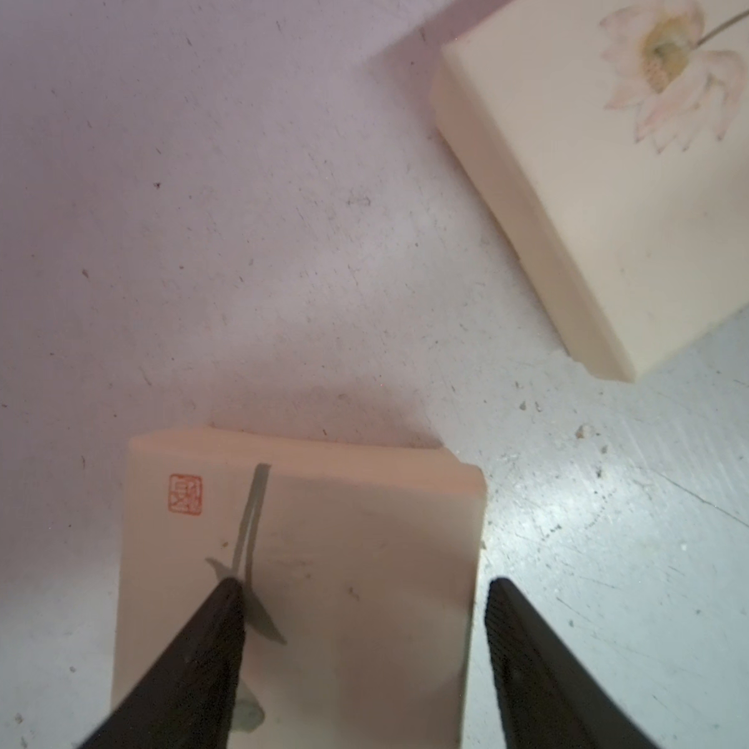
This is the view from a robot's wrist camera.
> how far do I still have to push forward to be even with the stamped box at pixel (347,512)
Close to 1.2 centimeters.
